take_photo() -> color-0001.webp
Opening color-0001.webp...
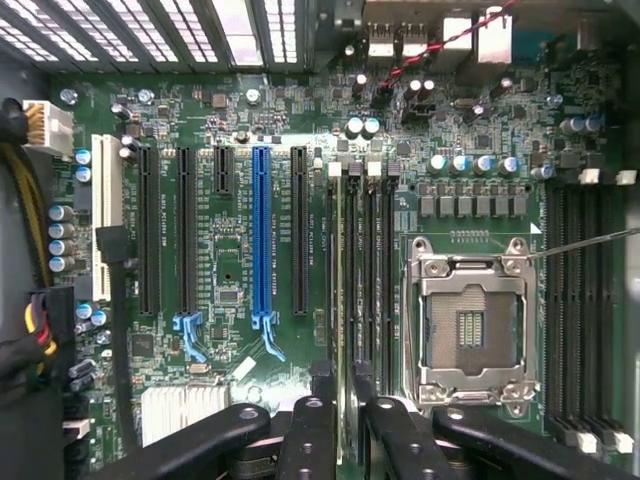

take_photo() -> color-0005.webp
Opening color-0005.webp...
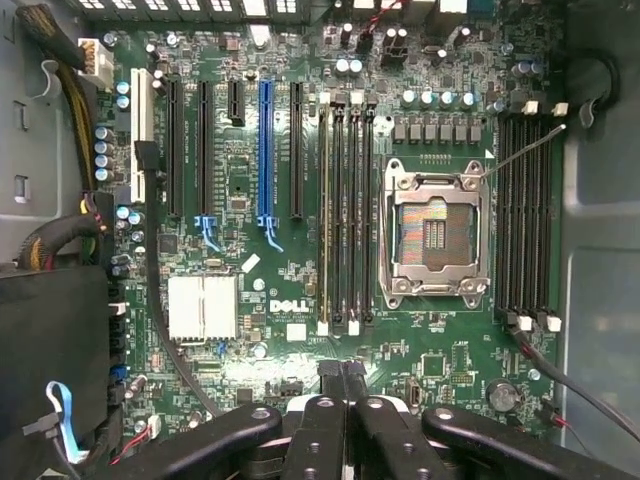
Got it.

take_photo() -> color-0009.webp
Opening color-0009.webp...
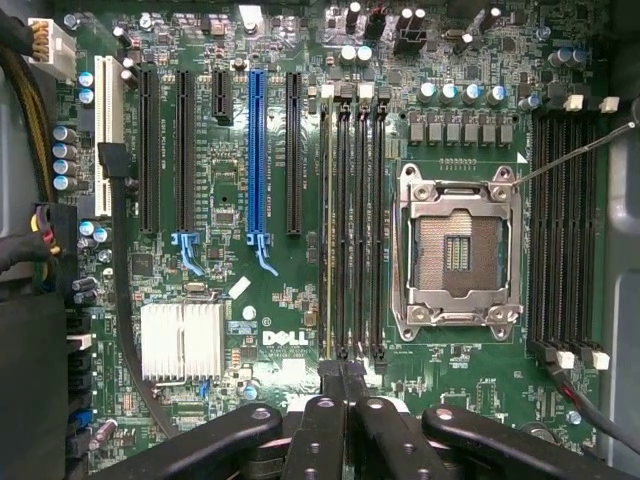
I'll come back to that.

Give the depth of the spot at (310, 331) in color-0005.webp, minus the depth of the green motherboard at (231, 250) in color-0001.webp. 56 millimeters
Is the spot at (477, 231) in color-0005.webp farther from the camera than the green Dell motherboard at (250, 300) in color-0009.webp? yes
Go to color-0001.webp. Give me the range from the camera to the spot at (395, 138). 219 millimeters
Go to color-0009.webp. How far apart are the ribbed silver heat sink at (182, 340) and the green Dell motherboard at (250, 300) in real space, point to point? 43 millimeters
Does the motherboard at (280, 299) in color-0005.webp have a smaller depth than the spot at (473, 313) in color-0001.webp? no
